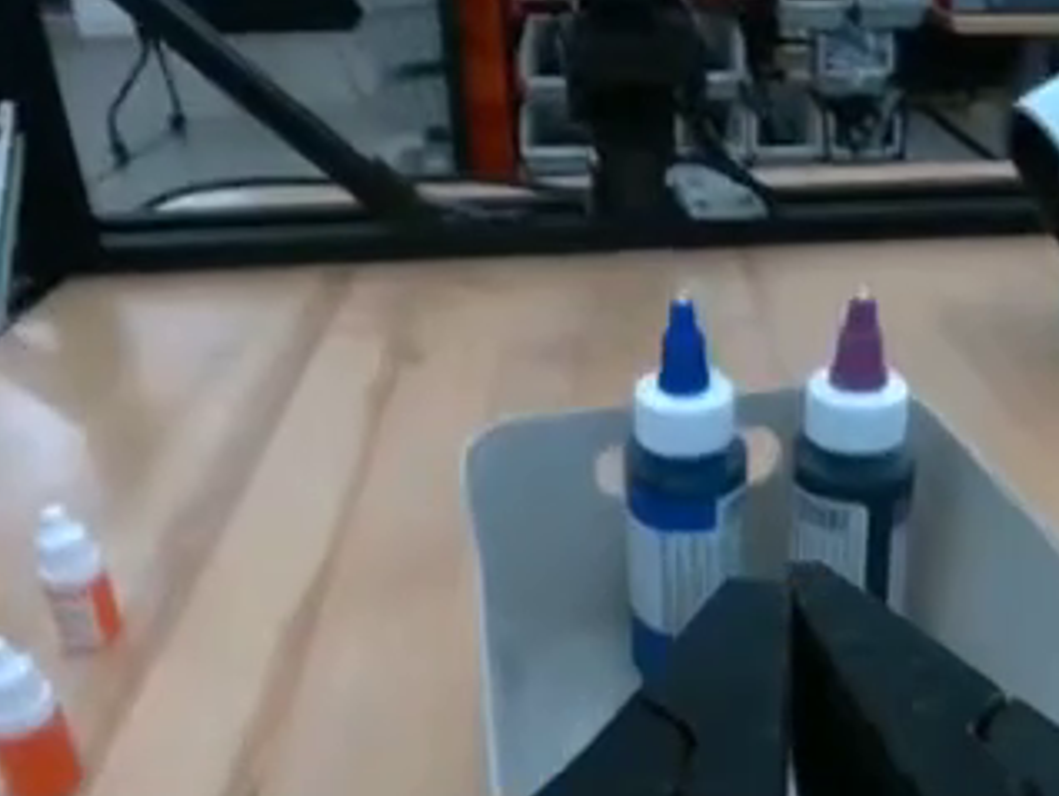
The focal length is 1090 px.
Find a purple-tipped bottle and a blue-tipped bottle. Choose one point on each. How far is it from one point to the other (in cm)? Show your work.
Purple-tipped bottle: at (854, 467), depth ≈ 28.9 cm
Blue-tipped bottle: at (684, 444), depth ≈ 28.8 cm
Gap in the image plane ≈ 4.6 cm
Depth gap = 28.9 − 28.8 = 0.1 cm
Straight-line distance = √(gap in the image plane² + depth gap²) = √(4.6² + 0.1²) = 4.6 cm
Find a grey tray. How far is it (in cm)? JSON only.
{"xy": [1010, 601], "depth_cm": 27.5}
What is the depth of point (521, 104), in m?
2.414
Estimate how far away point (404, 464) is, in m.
0.459
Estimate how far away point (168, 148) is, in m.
3.483
